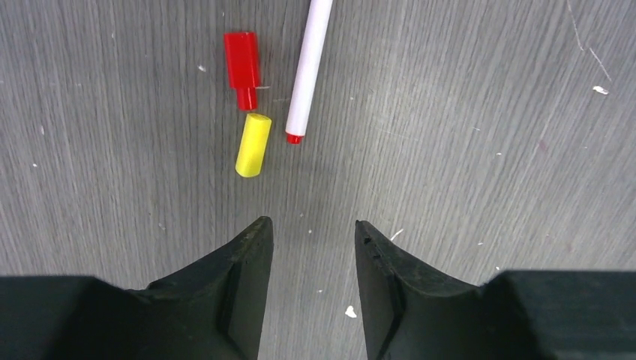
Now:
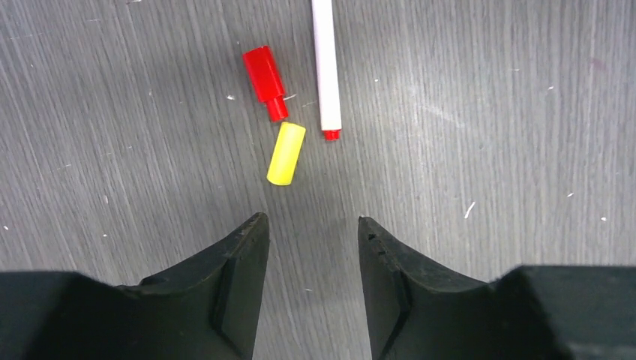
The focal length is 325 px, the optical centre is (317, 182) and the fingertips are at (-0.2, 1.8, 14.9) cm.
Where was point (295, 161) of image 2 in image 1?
[262, 154]
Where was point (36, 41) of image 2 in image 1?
out of view
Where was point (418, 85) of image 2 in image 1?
[389, 116]
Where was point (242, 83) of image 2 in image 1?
[218, 58]
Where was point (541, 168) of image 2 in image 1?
[466, 217]
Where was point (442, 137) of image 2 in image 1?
[394, 168]
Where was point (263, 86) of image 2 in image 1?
[238, 72]
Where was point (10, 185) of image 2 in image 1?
out of view
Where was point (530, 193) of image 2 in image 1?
[450, 234]
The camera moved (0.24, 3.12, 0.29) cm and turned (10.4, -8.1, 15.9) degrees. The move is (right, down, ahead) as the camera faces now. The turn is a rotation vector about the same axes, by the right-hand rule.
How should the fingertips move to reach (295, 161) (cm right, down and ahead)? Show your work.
Same point in image 1: (262, 154)
Lens distortion: small
Without the rotation = (262, 154) rotated by (-10.4, 8.1, -15.9) degrees = (311, 222)
Parallax in y = 222 - 161 = 61 px
Pixels from centre = 222 - 182 = 40 px
Depth = (focal length × move down - pixels from centre × move ahead) / parallax = (325 × 3.12 - 40 × 0.29) / 61 = (1014 - 11.6) / 61 = 1002.4 / 61 = 16.4 cm
Right of the camera = (x - centre x) × depth / focal length = (295 - 317) × 16.4 / 325 = -1.1 cm
Down from the camera = (y - centre y) × depth / focal length = (161 - 182) × 16.4 / 325 = -1.1 cm
From the fingertips = (right, down, depth) - fingertips = (-1.1, -1.1, 16.4) - (-0.2, 1.8, 14.9) = (-0.9, -2.9, 1.5) cm
Between the fingers? no
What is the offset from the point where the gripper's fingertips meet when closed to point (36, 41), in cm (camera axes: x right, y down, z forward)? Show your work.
Same point in image 1: out of view, so can't triangulate
Depth by eye ≈ 15.9 cm
Right of the camera ≈ -14.0 cm
Down from the camera ≈ -7.0 cm
From the fingertips = (right, down, depth) - fingertips = (-14.0, -7.0, 15.9) - (-0.2, 1.8, 14.9) = (-13.8, -8.8, 1.0) cm
Between the fingers? no
